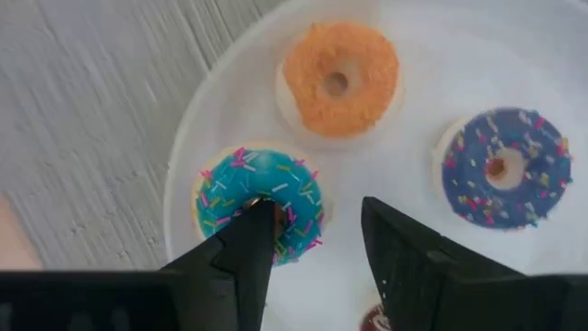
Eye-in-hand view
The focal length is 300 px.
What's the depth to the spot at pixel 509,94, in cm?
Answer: 12.2 cm
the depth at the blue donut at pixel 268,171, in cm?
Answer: 9.6 cm
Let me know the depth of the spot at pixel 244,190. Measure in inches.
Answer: 3.8 in
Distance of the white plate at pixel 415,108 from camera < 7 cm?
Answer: No
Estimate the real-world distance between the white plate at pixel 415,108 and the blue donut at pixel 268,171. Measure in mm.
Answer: 72 mm
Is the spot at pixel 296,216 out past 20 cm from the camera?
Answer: No
